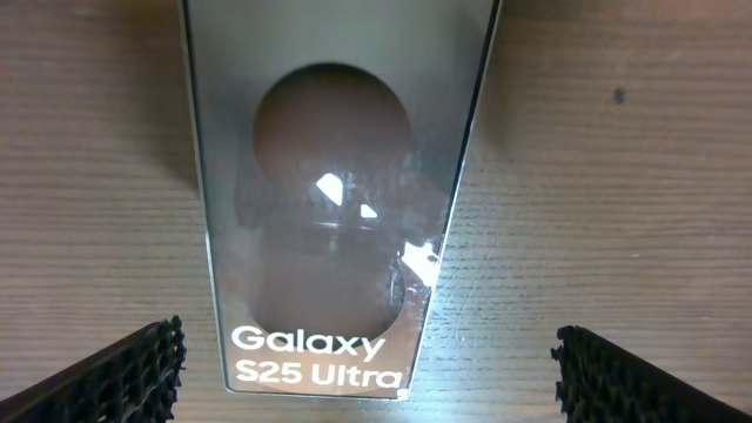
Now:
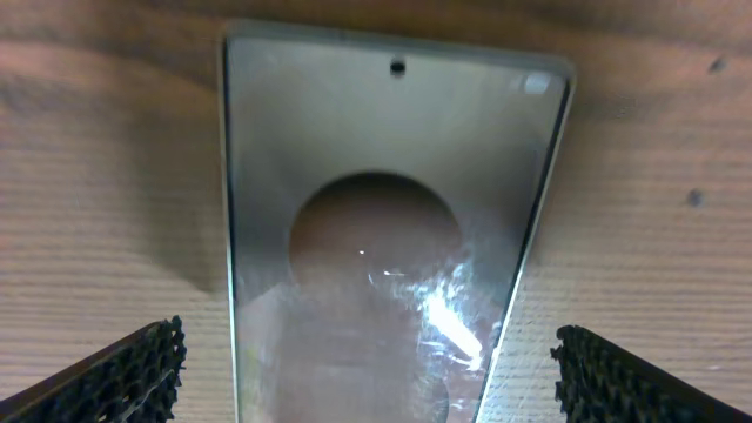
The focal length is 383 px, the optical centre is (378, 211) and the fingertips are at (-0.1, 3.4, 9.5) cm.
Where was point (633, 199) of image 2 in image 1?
[566, 97]
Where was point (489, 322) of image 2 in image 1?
[436, 211]
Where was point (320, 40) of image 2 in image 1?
out of view
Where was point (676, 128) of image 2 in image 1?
[604, 27]
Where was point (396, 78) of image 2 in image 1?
out of view
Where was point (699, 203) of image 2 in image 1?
[623, 101]
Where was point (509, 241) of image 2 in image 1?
[454, 133]
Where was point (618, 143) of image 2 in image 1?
[552, 43]
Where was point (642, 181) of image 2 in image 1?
[573, 80]
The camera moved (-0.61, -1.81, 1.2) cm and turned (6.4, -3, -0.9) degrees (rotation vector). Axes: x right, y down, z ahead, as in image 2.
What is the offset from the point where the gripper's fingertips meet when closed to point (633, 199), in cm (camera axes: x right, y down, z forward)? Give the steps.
In image 1: (566, 97)
Lens distortion: small
Without the rotation = (566, 97) rotated by (-6.4, 3, 0.9) degrees = (588, 143)
Parallax in y = 143 − 199 = -56 px
Pixels from centre = 143 − 211 = -68 px
Depth = (focal length × move down − pixels from centre × move ahead) / parallax = (383 × (-1.81) − (-68) × 1.2) / (-56) = (-693.23 − (-81.6)) / (-56) = -611.63 / (-56) = 10.9 cm
Right of the camera ≈ 7.4 cm
Down from the camera ≈ -0.4 cm
Offset = (right, down, depth) − fingertips = (7.4, -0.4, 10.9) − (-0.1, 3.4, 9.5) = (7.5, -3.8, 1.4) cm
Between the fingers? no
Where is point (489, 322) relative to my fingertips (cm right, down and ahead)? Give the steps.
In image 1: (436, 211)
Lens distortion: small
Without the rotation = (436, 211) rotated by (-6.4, 3, 0.9) degrees = (457, 255)
Parallax in y = 255 − 322 = -67 px
Pixels from centre = 255 − 211 = 44 px
Depth = (focal length × move down − pixels from centre × move ahead) / parallax = (383 × (-1.81) − 44 × 1.2) / (-67) = (-693.23 − 52.8) / (-67) = -746.03 / (-67) = 11.1 cm
Right of the camera = (x − centre x) × depth / focal length = (489 − 378) × 11.1 / 383 = 3.2 cm
Down from the camera = (y − centre y) × depth / focal length = (322 − 211) × 11.1 / 383 = 3.2 cm
Offset = (right, down, depth) − fingertips = (3.2, 3.2, 11.1) − (-0.1, 3.4, 9.5) = (3.3, -0.2, 1.6) cm
Between the fingers? maybe
